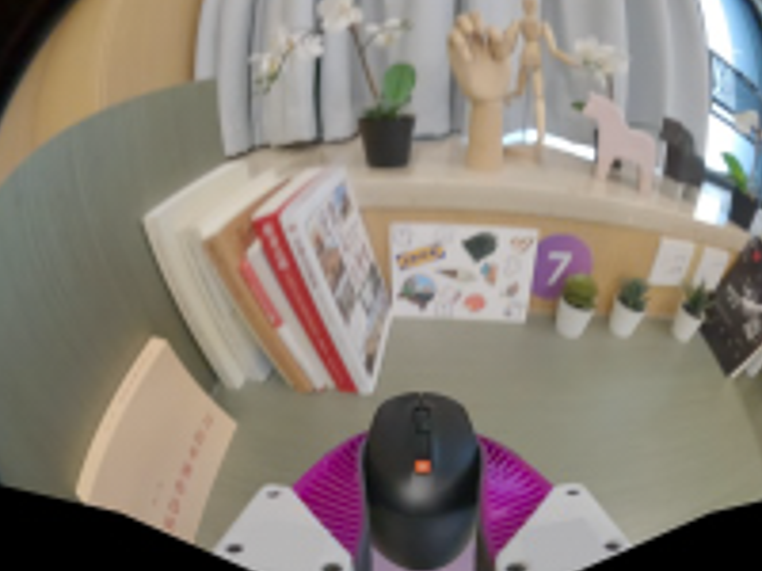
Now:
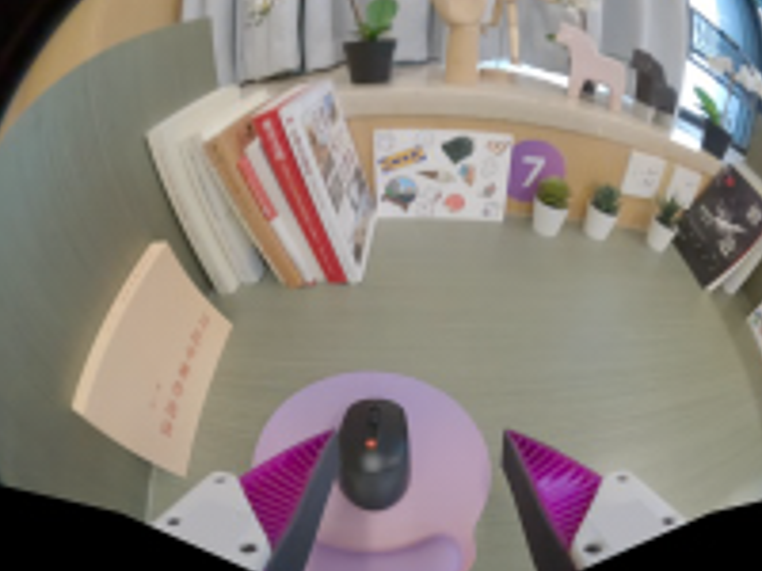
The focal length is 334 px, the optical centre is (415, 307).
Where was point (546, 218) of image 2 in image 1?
[571, 320]
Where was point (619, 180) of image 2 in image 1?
[647, 272]
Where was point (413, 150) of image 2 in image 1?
[432, 247]
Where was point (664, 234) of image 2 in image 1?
[691, 322]
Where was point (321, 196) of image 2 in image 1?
[329, 309]
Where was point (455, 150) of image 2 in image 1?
[477, 247]
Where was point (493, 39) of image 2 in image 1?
[517, 110]
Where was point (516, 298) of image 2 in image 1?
[535, 414]
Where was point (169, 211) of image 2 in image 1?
[171, 302]
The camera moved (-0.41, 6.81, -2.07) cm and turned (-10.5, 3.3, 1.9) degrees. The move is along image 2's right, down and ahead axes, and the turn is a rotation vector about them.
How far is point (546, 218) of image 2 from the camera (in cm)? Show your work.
Match in image 1: (571, 320)
Lens distortion: too large to triangulate
Depth: about 49.5 cm
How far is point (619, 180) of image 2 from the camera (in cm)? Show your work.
Match in image 1: (647, 272)
Lens distortion: too large to triangulate
Depth: about 48.6 cm
